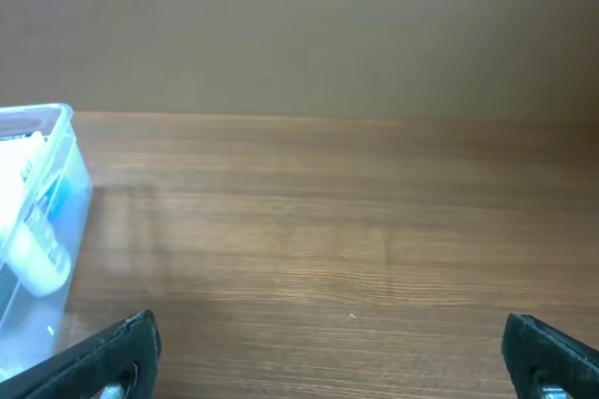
Measured from the fingertips, the container at <39, 177> is 0.288 meters away.
